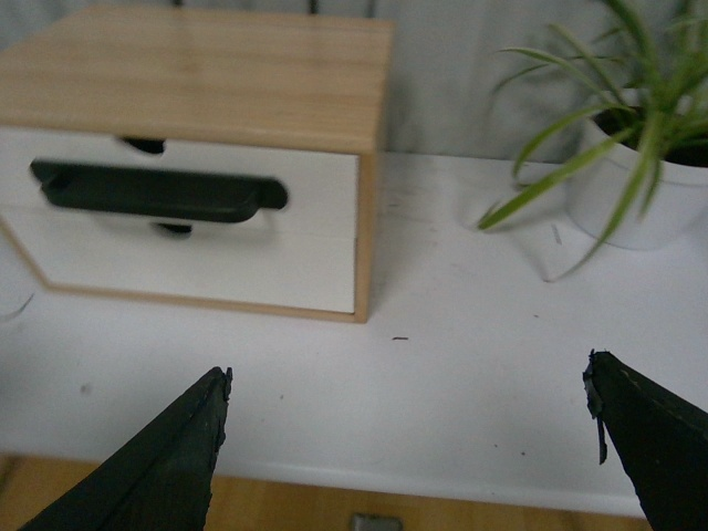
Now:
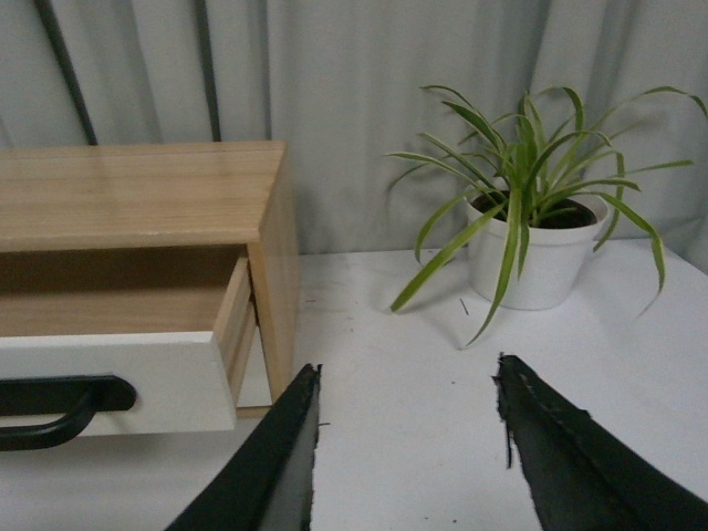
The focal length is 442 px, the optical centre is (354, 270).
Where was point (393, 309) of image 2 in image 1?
[480, 227]
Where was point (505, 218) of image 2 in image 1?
[634, 145]
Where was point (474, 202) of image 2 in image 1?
[596, 118]
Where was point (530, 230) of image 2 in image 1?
[664, 165]
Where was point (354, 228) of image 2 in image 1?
[447, 129]
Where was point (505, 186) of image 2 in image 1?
[635, 101]
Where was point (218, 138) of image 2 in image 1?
[315, 9]
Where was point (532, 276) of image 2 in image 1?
[646, 213]
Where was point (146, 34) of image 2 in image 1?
out of view
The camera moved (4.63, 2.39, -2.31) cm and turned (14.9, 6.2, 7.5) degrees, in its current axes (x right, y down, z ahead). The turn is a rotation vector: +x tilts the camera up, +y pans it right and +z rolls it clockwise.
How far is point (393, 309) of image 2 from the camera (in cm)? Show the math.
Same point in image 1: (480, 227)
Lens distortion: small
Corrected for the turn = (480, 227) rotated by (-14.9, -6.2, -7.5) degrees = (431, 329)
Shift in x = 431 - 393 = 38 px
Pixels from centre = 431 - 354 = 77 px
Depth = (focal length · move right - pixels from centre · move ahead) / shift = (442 · 4.63 - 77 · (-2.31)) / 38 = (2046.46 - (-177.87)) / 38 = 2224.33 / 38 = 58.5 cm
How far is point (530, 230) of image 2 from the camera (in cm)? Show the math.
Same point in image 1: (664, 165)
Lens distortion: small
Corrected for the turn = (664, 165) rotated by (-14.9, -6.2, -7.5) degrees = (581, 252)
Shift in x = 581 - 530 = 51 px
Pixels from centre = 581 - 354 = 227 px
Depth = (focal length · move right - pixels from centre · move ahead) / shift = (442 · 4.63 - 227 · (-2.31)) / 51 = (2046.46 - (-524.37)) / 51 = 2570.83 / 51 = 50.4 cm
